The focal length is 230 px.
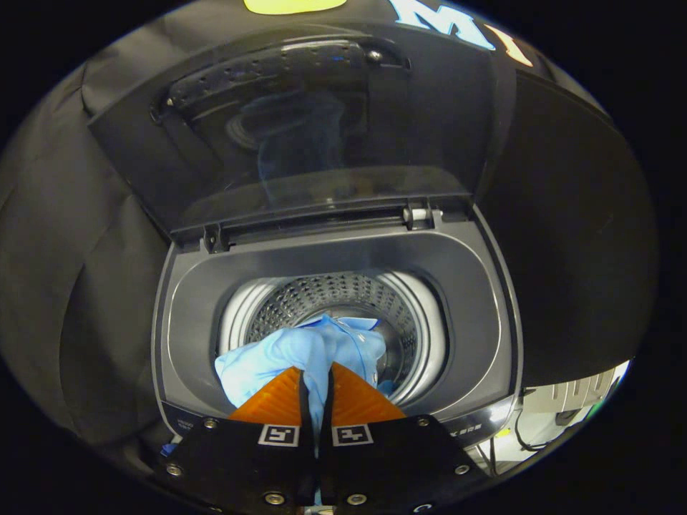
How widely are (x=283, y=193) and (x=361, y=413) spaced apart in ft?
0.858

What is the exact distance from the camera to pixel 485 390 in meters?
0.149

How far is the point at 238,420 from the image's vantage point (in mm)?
61

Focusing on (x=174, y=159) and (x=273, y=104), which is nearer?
(x=273, y=104)

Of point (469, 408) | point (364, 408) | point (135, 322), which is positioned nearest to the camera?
point (364, 408)

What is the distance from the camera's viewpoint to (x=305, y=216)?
26.7 centimetres

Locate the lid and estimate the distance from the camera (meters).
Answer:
(301, 136), 0.197 meters

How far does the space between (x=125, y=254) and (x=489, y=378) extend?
2.609 ft

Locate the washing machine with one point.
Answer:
(340, 291)

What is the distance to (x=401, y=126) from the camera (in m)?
0.190

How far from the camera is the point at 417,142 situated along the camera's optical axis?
8.18 inches

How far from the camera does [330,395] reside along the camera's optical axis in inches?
3.72

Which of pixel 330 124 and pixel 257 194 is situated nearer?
pixel 330 124

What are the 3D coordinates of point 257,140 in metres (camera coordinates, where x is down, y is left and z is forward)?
(-0.135, 0.082, 0.194)

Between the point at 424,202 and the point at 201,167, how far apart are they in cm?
26.0

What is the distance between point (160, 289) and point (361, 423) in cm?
28.9

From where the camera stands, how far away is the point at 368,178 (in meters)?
0.256

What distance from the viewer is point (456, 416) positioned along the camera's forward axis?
0.135 m

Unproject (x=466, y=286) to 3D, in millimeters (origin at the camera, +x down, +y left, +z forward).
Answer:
(33, -131, 224)

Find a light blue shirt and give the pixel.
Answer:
(305, 350)
